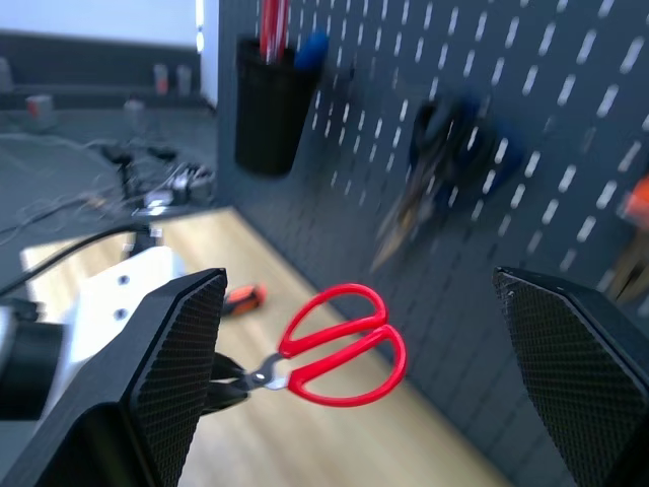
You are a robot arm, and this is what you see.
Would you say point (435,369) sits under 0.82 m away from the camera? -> Yes.
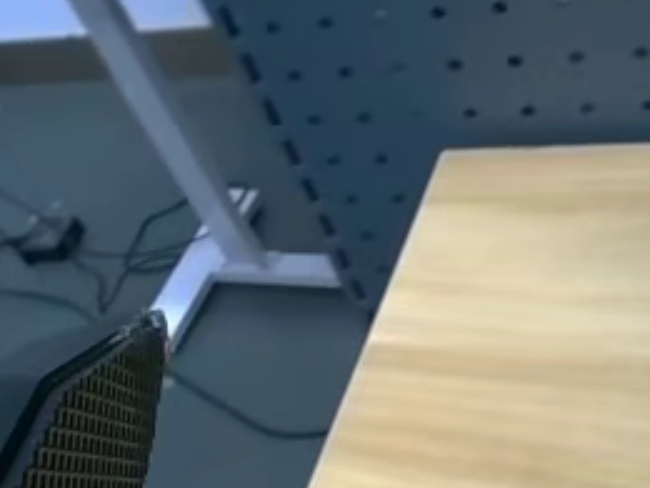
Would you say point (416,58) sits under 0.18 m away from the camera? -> No.
